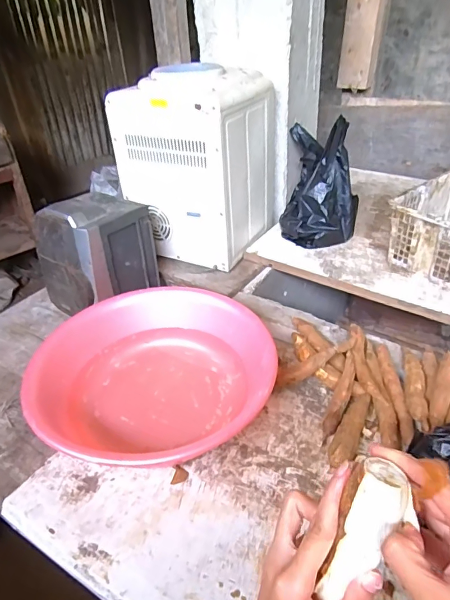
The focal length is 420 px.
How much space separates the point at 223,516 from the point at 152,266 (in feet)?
1.990

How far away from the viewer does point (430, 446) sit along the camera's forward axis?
0.615m

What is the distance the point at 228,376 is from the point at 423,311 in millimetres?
455

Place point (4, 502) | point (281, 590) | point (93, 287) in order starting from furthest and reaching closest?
1. point (93, 287)
2. point (4, 502)
3. point (281, 590)

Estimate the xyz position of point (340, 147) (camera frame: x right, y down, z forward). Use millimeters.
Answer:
(293, -389, 1063)

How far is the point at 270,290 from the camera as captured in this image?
1.149 meters

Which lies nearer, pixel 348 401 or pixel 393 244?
pixel 348 401

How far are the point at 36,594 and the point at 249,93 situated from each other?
1406 mm

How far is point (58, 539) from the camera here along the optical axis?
1.935 feet

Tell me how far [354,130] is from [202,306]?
3.387 feet

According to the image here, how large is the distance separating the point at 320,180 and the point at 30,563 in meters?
1.321

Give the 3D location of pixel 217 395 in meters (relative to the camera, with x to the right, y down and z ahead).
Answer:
(-0.014, 0.175, 0.771)

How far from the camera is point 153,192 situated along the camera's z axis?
106.3 cm

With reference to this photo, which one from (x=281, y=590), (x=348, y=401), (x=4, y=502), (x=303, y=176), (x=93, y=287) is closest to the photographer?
(x=281, y=590)

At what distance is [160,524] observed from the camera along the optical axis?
1.961 feet

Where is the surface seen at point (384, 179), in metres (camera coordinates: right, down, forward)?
(0.580, -0.439, 1.525)

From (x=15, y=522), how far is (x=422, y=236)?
95.5 cm

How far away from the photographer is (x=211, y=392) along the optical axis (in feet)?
2.546

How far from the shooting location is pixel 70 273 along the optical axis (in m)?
0.899

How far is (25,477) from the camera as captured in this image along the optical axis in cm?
66.5

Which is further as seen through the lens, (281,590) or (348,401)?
(348,401)

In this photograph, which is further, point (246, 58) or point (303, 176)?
point (303, 176)

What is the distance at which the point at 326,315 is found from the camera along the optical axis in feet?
5.310
